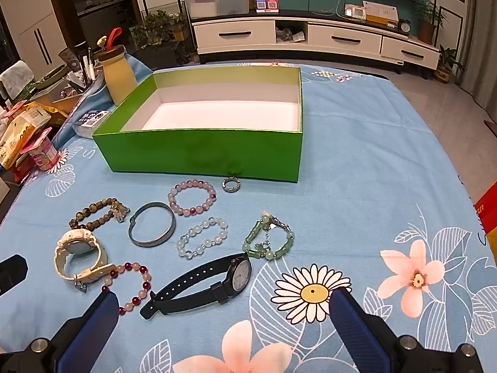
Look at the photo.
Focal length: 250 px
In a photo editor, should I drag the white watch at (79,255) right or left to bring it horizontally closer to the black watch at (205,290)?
Right
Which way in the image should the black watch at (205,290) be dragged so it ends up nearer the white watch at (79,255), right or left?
Left
